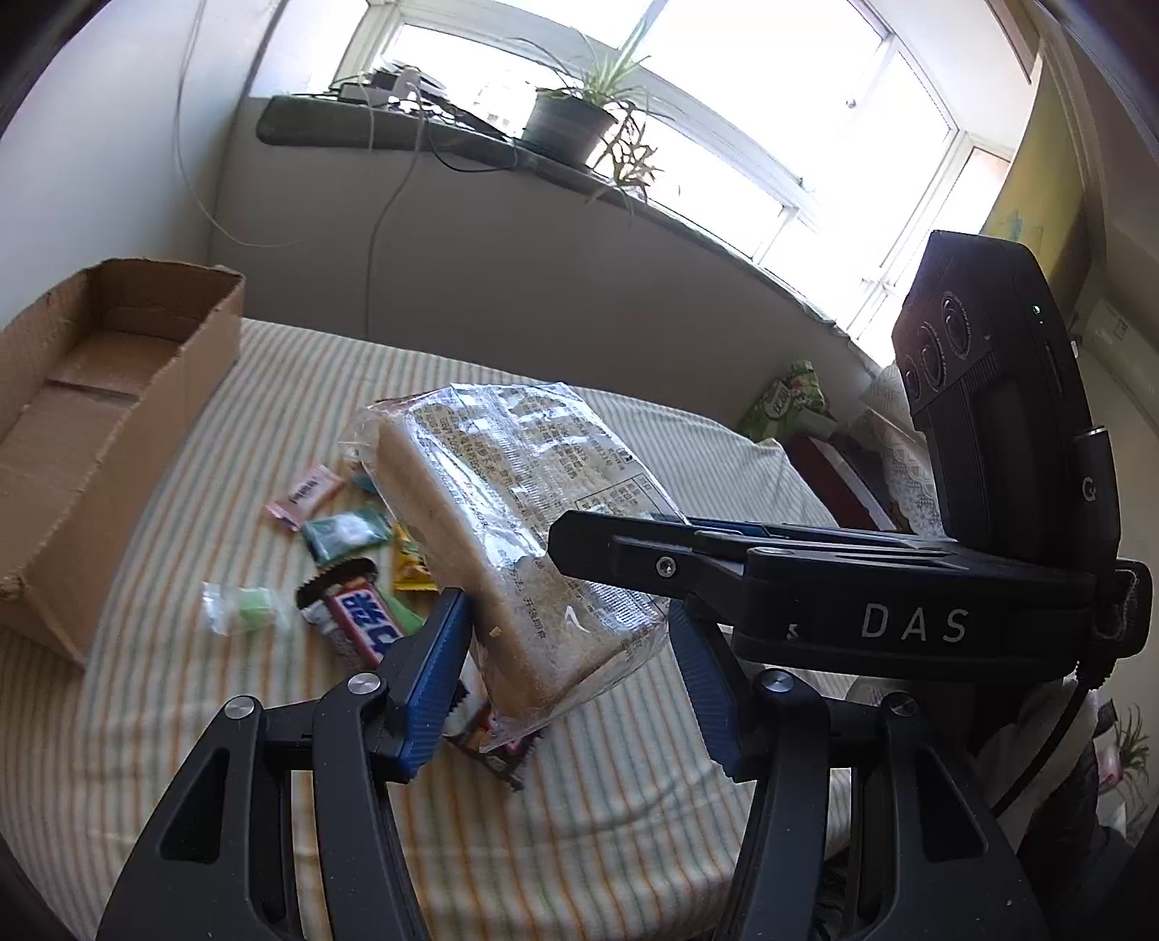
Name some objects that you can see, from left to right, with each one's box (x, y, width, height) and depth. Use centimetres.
- pink candy wrapper: [265, 463, 79, 69]; 21.3 cm
- yellow candy wrapper: [393, 521, 45, 72]; 20.1 cm
- potted green plant: [521, 26, 123, 142]; 51.3 cm

